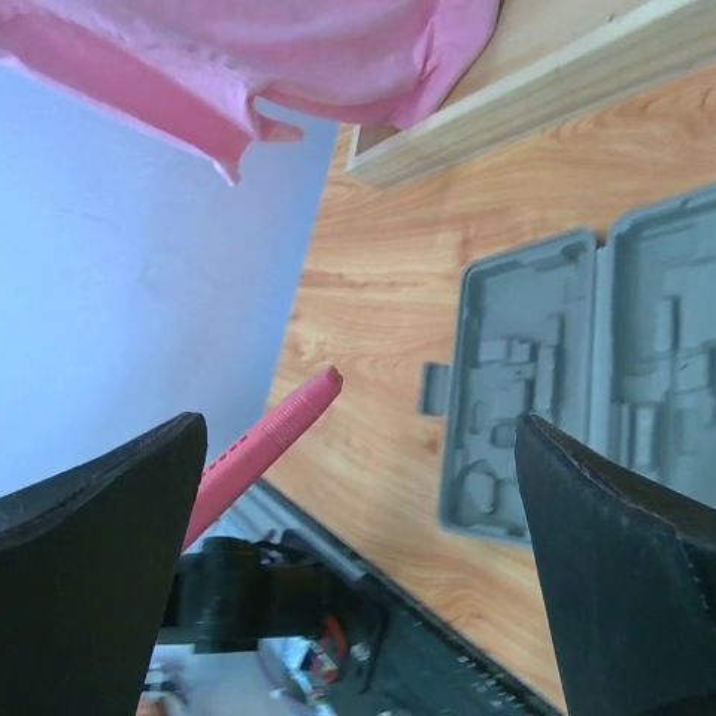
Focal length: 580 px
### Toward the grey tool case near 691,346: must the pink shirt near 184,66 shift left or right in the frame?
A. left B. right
B.

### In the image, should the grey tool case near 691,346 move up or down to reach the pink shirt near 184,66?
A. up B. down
A.

